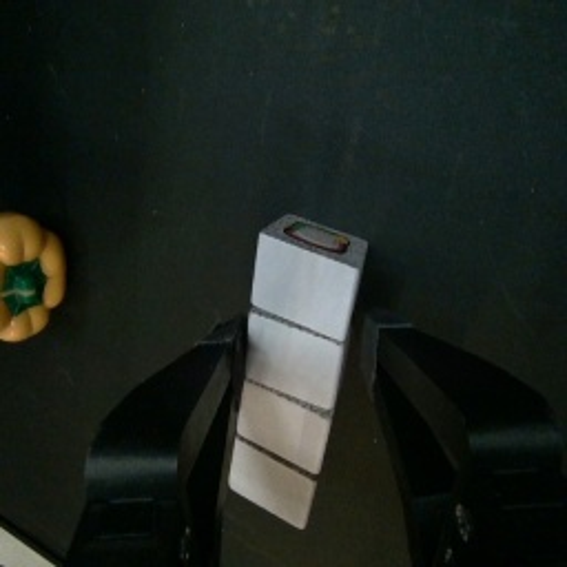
Tell me the distance from the camera to the spot at pixel (249, 34).
0.145m.
Compare the spot at pixel (5, 375) with the roll at (300, 397): which one is closer to the camera?
The roll at (300, 397).
please estimate depth for the spot at pixel (519, 534)
0.063m.
How far back from the lens is the spot at pixel (315, 204)?
0.149m.
From the camera's point of view, is the spot at pixel (452, 415) or the spot at pixel (506, 120) farther away?
The spot at pixel (506, 120).
